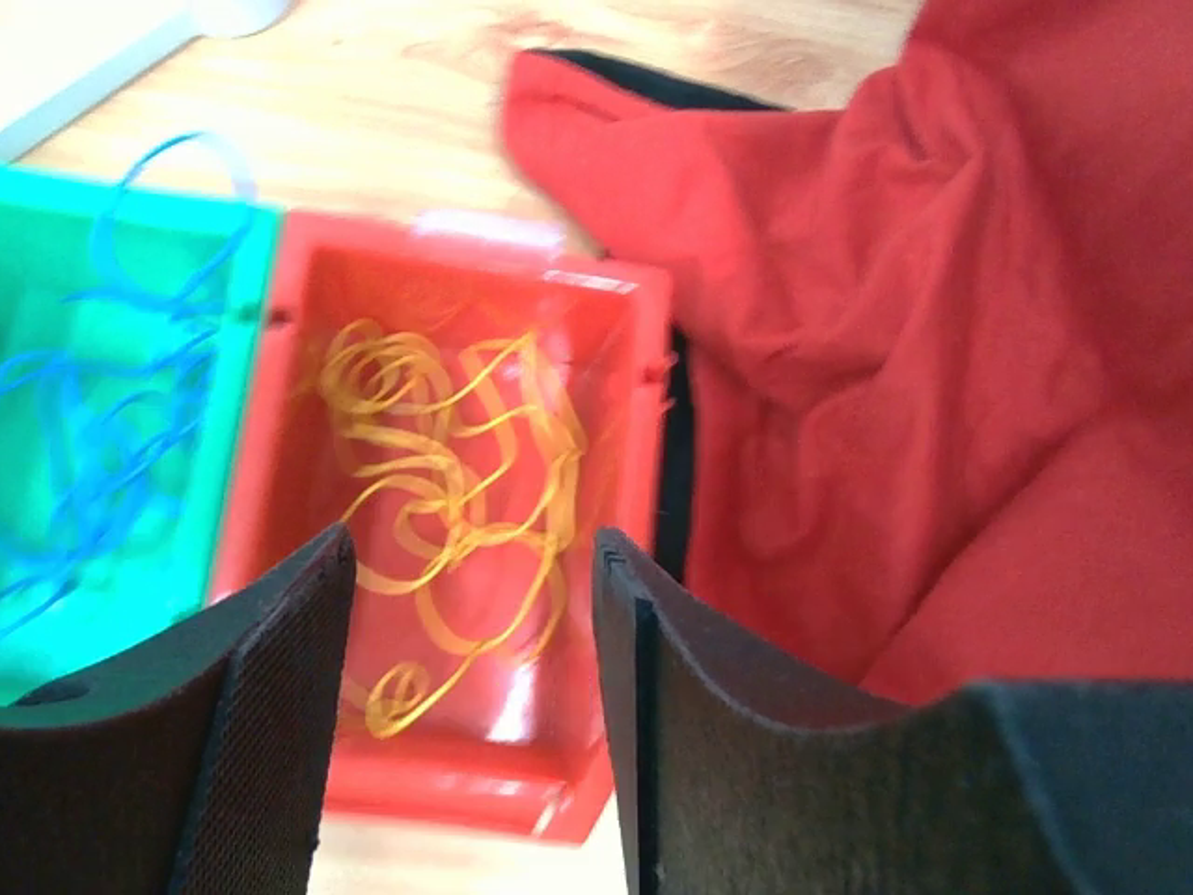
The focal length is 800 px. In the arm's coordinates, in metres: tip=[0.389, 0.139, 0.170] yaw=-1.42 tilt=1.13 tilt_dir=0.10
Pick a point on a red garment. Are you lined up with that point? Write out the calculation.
Red garment: at (983, 260)
Spot straight below the gripper: (454, 600)
Gap right in the image ≈ 0.188 m
Gap up in the image ≈ 0.119 m
Image right, in the arm's axes = (cos(yaw), sin(yaw)) = (cos(-1.42), sin(-1.42)) = (0.150, -0.989)
Image up, in the arm's axes = (-sin(yaw), cos(yaw)) = (0.989, 0.150)
Move = gap right × image right + gap up × image up = 0.188 × (0.150, -0.989) + 0.119 × (0.989, 0.150) = (0.146, -0.168) m
Goal = tip + move = (0.389, 0.139) + (0.146, -0.168) = (0.535, -0.029) m
Distance to move = √(0.146² + (-0.168)²) = 0.223 m
Lined up (within 0.02 m)? 0.223 ≥ 0.02, so no
